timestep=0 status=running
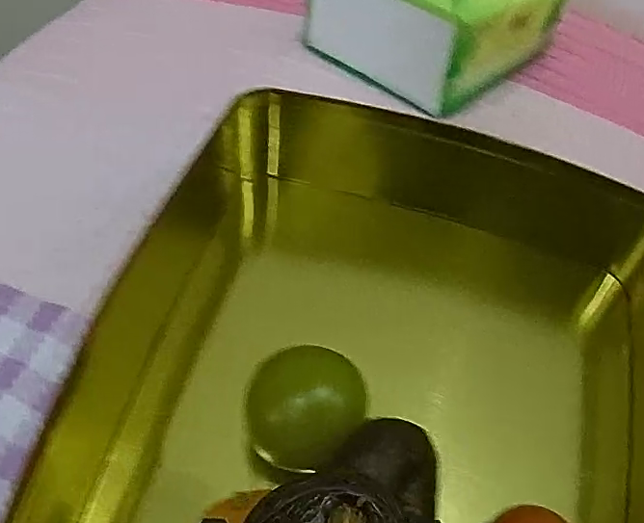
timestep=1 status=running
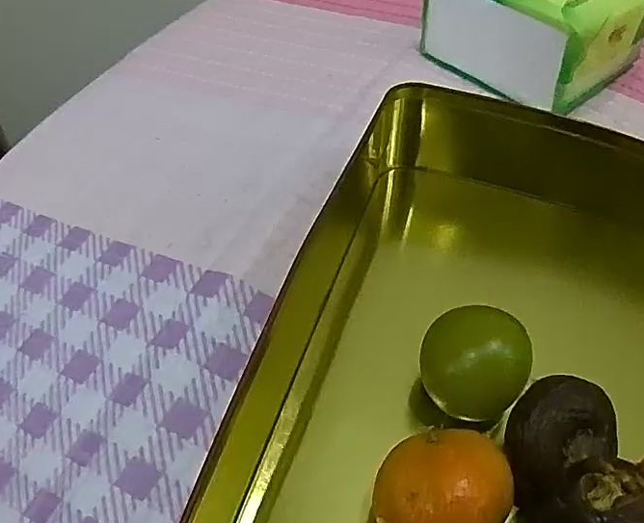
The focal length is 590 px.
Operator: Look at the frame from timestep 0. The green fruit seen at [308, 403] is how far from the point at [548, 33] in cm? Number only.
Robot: 30.3
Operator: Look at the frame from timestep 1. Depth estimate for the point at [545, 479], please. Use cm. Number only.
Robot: 15.3
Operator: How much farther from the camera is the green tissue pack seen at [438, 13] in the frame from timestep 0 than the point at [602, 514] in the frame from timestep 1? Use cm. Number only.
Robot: 13.6
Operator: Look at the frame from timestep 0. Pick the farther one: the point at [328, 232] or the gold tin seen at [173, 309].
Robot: point at [328, 232]
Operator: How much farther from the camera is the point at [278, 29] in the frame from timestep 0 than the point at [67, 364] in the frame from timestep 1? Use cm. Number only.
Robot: 13.8
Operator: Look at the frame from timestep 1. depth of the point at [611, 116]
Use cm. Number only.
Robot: 32.4
